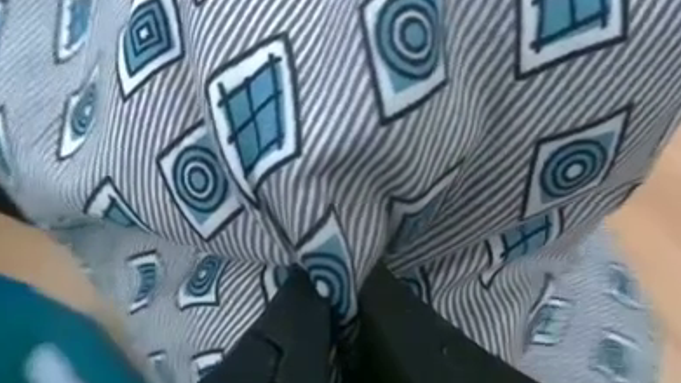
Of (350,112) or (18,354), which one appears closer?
(350,112)

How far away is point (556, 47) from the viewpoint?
91 millimetres

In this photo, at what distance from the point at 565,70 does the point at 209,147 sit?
2.36 inches

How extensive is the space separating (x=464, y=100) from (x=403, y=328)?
0.04m

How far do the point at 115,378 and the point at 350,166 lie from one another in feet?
0.78

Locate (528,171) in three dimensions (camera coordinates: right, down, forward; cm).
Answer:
(3.2, -0.3, 10.0)

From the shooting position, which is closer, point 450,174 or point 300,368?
point 300,368

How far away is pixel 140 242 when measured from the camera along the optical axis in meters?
0.12

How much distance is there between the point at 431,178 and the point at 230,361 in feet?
0.14

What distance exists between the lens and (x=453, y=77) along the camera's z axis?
8.8 centimetres

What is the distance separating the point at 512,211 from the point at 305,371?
0.06m

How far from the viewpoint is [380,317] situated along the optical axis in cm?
8.1

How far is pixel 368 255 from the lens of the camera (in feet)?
0.29

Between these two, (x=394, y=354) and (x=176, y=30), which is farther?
(x=176, y=30)

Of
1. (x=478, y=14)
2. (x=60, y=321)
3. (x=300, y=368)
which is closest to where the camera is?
(x=300, y=368)

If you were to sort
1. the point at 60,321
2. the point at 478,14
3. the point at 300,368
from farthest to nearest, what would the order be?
the point at 60,321, the point at 478,14, the point at 300,368

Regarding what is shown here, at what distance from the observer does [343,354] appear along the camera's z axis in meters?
0.09

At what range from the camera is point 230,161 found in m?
0.09

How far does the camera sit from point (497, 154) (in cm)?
9.8

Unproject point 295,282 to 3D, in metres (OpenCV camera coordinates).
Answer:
(-0.008, 0.015, 0.092)

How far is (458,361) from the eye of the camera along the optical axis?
0.07 meters

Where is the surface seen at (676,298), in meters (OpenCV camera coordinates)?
(0.135, 0.043, 0.241)
